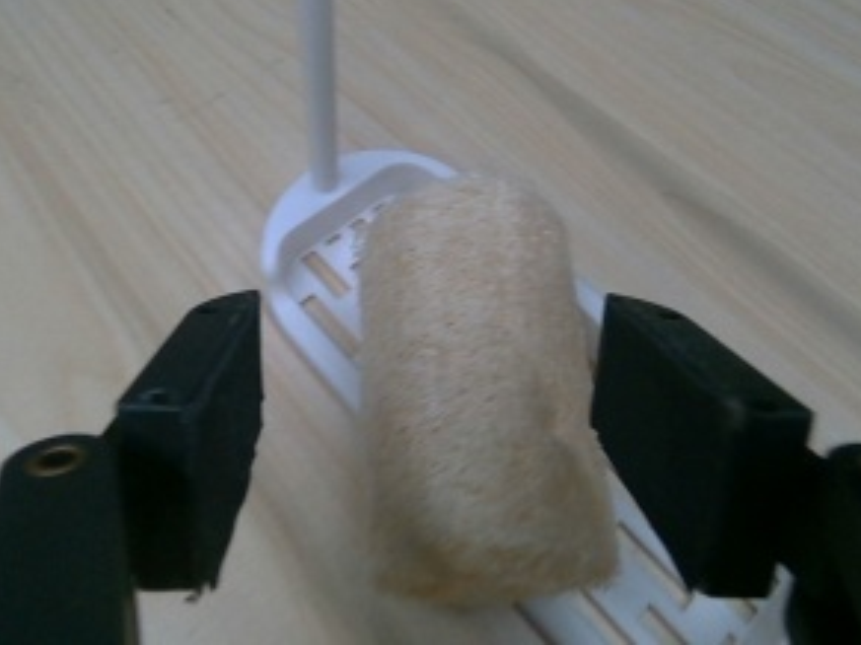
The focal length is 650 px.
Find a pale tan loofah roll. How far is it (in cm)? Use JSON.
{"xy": [495, 534], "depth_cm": 11.3}
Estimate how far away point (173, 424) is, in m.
0.069
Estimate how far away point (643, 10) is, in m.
0.246
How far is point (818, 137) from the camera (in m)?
0.217
